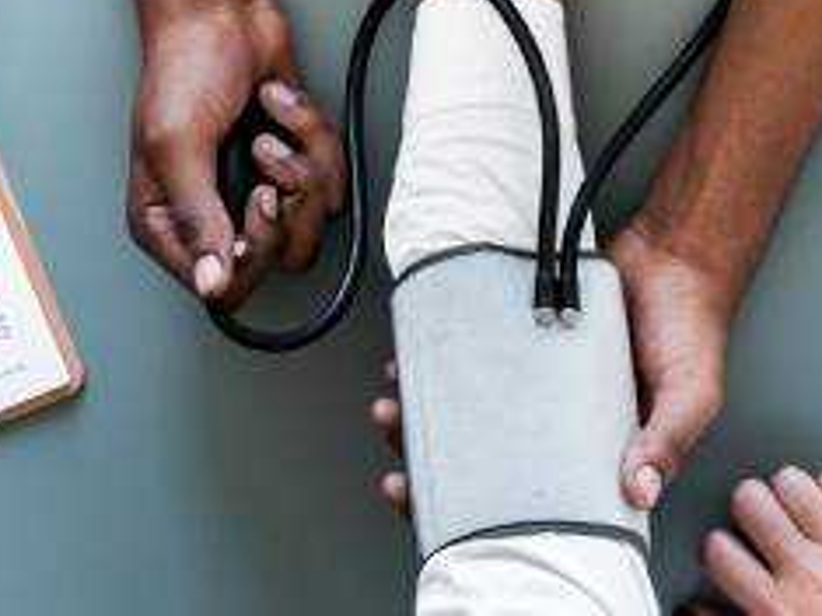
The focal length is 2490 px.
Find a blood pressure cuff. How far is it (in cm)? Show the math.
Pixel: (512, 400)
Edges: (470, 250), (550, 530)
Apparent size = √((550 - 470)² + (530 - 250)²) = 291 px
Real size ≈ 14.0 cm
Depth = focal length × real size / apparent size = 2490 × 14.0 / 291 = 119.8 cm
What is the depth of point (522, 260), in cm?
122.7
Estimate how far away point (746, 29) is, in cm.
132.0
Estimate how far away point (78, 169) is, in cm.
136.0
